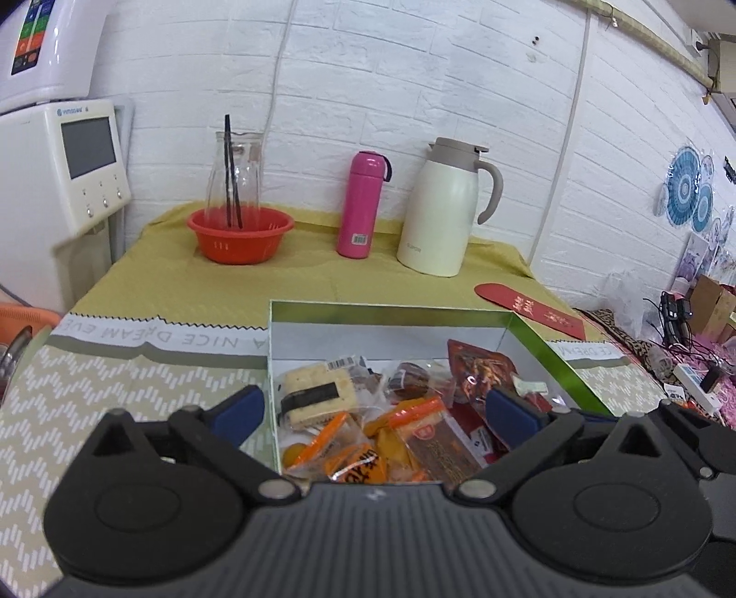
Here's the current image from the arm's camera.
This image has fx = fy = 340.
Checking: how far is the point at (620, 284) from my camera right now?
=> About 90.8 cm.
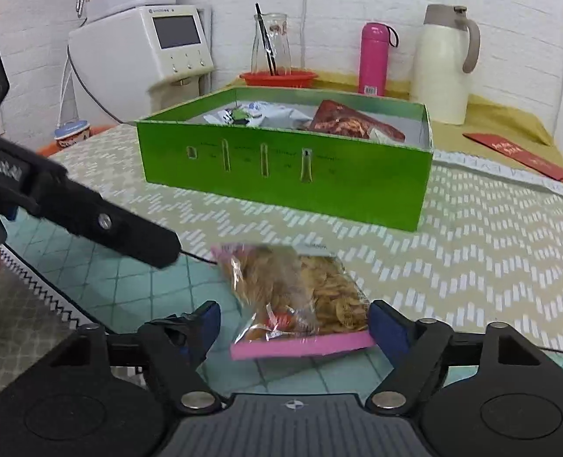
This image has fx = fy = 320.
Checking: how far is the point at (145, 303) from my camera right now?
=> About 18.4 cm.
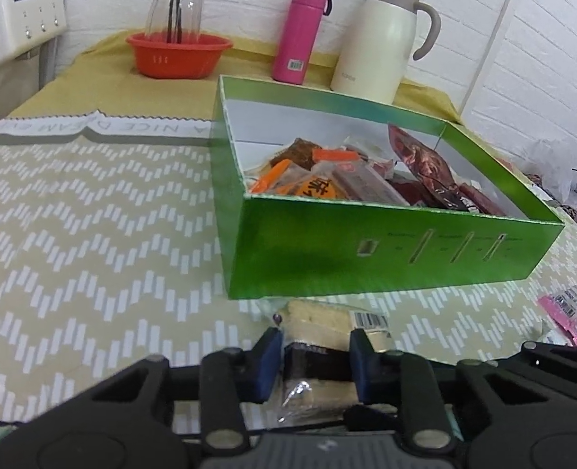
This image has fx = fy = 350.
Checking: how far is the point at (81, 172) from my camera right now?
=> About 25.6 cm.
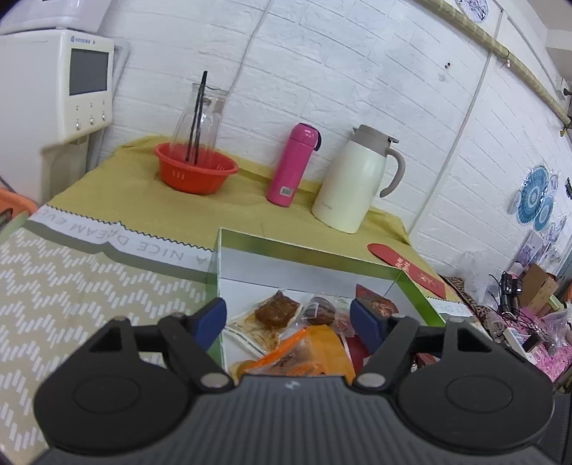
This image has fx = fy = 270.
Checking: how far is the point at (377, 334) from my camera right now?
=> About 11.2 cm.
